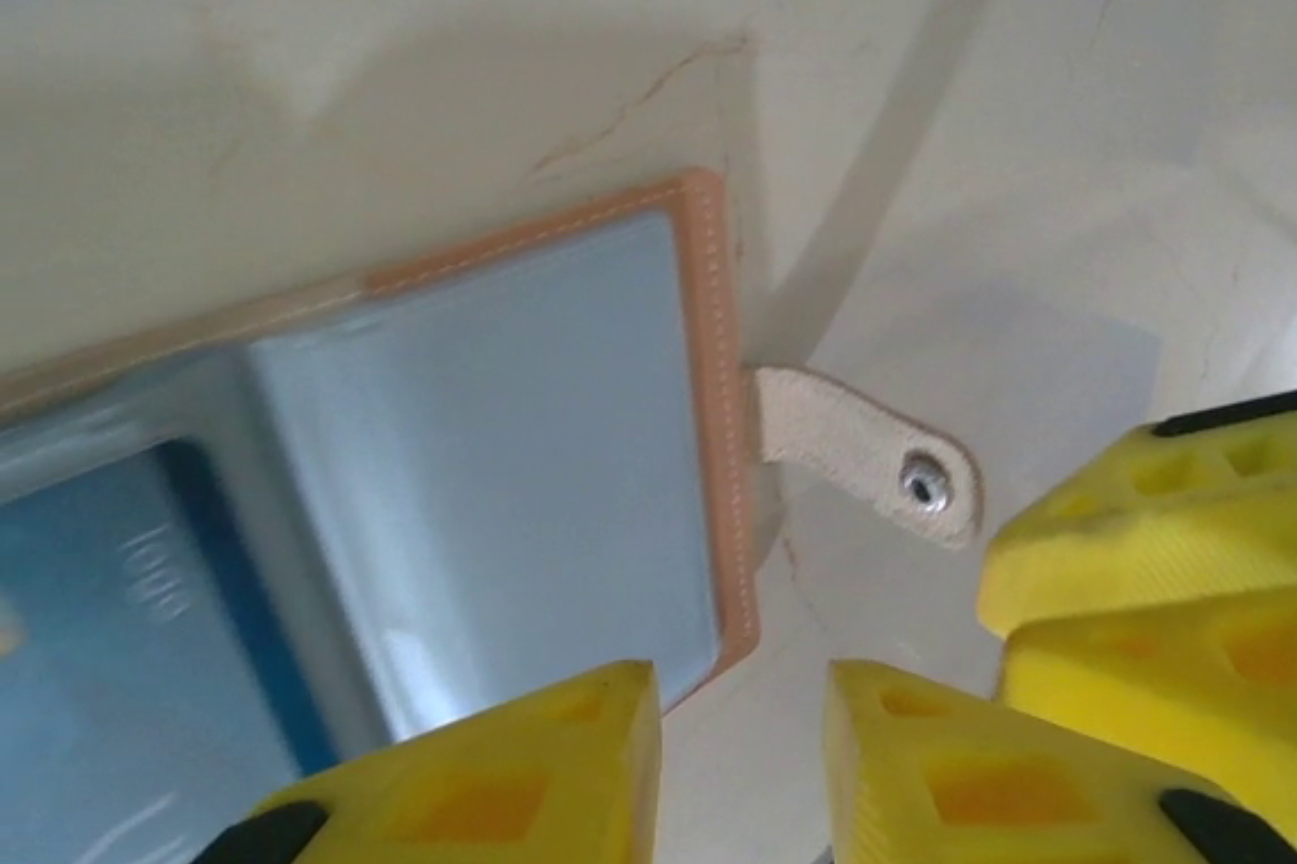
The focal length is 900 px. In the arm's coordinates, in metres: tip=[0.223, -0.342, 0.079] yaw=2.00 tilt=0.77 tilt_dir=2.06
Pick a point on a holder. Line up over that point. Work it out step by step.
Holder: pixel (454, 422)
Where the gripper would land: (488, 516)
Gap right in the picture ≈ -0.003 m
Gap up in the picture ≈ 0.017 m
Picture right, in the arm's axes = (cos(yaw), sin(yaw)) = (cos(2.00), sin(2.00)) = (-0.416, 0.909)
Picture up, in the arm's axes = (-sin(yaw), cos(yaw)) = (-0.909, -0.416)
Move = gap right × picture right + gap up × picture up = -0.003 × (-0.416, 0.909) + 0.017 × (-0.909, -0.416) = (-0.014, -0.010) m
Target = tip + move = (0.223, -0.342) + (-0.014, -0.010) = (0.209, -0.352) m
Distance to move = √((-0.014)² + (-0.010)²) = 0.017 m
Lined up to begin with (within 0.02 m)? 0.017 < 0.02, so yes
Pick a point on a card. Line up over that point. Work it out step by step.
Card: pixel (116, 627)
Where the gripper would land: (488, 516)
Gap right in the picture ≈ -0.045 m
Gap up in the picture ≈ 0.006 m (measured in the arm's xy plane; from this camera angle, the point appears below the landing spot)
Picture right, in the arm's axes = (cos(yaw), sin(yaw)) = (cos(2.00), sin(2.00)) = (-0.416, 0.909)
Picture up, in the arm's axes = (-sin(yaw), cos(yaw)) = (-0.909, -0.416)
Move = gap right × picture right + gap up × picture up = -0.045 × (-0.416, 0.909) + 0.006 × (-0.909, -0.416) = (0.013, -0.043) m
Target = tip + move = (0.223, -0.342) + (0.013, -0.043) = (0.236, -0.385) m
Distance to move = √(0.013² + (-0.043)²) = 0.045 m
Lined up to begin with (within 0.02 m)? 0.045 ≥ 0.02, so no
